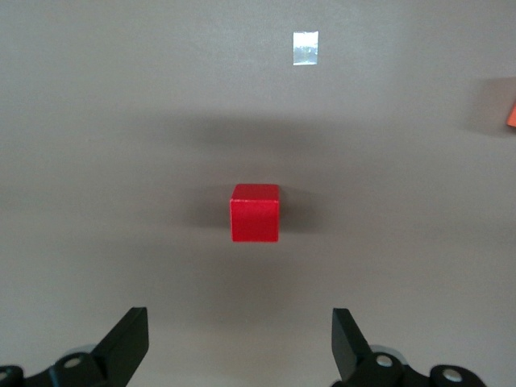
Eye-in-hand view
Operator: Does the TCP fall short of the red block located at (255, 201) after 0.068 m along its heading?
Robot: Yes
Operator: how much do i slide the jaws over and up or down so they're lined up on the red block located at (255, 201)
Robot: 0.005 m right / 0.044 m up
